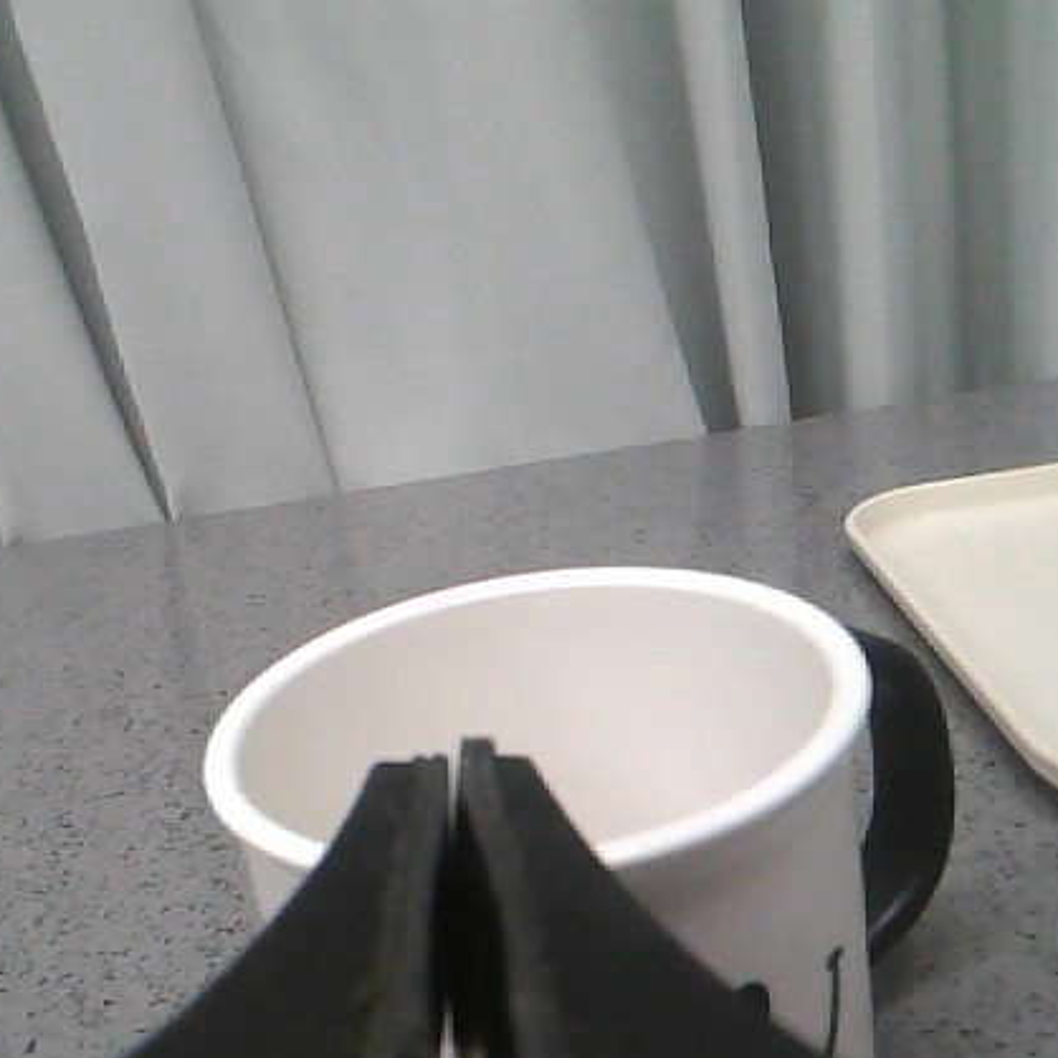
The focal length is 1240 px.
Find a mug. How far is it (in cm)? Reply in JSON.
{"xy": [563, 763], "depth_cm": 23.1}
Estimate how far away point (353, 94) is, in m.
0.586
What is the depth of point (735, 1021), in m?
0.072
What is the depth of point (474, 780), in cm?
11.4
